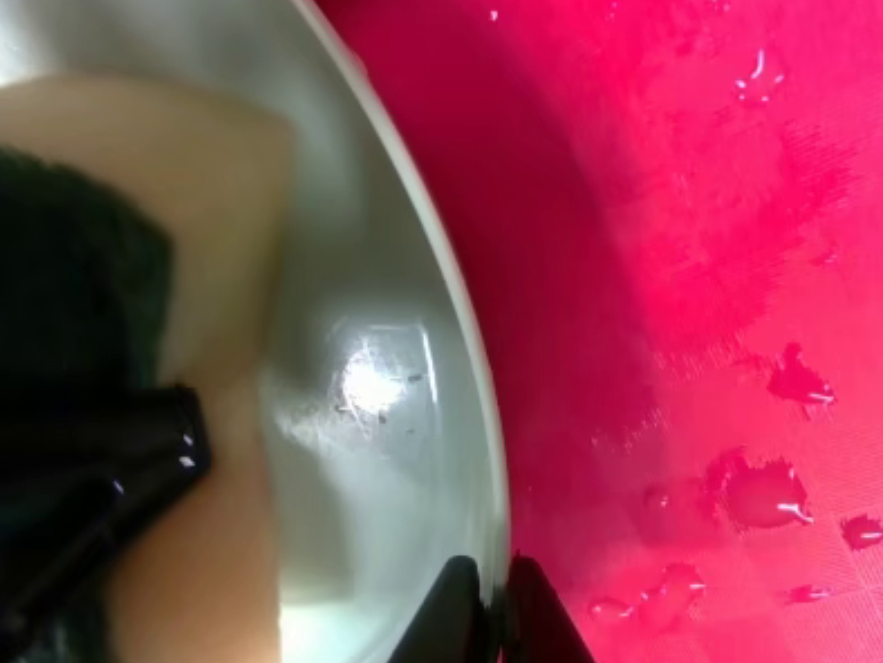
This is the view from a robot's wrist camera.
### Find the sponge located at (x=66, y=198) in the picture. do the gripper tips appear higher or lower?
Lower

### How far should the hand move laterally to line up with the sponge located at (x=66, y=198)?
Left: 0.045 meters

